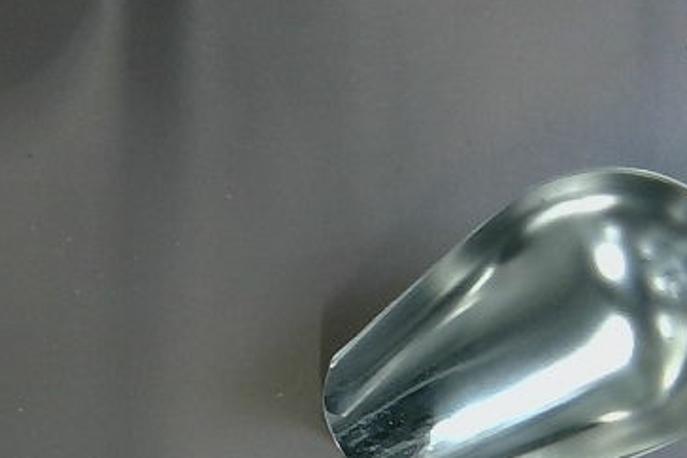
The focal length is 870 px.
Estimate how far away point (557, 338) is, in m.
0.304
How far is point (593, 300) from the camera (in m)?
0.301
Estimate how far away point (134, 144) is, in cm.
33.3
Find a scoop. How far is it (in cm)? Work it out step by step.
Location: (570, 340)
Endpoints: (542, 187), (639, 454)
Apparent size = √((639 − 542)² + (454 − 187)²) = 284 px
True size ≈ 10.0 cm
Depth = focal length × true size / apparent size = 870 × 10.0 / 284 = 30.6 cm
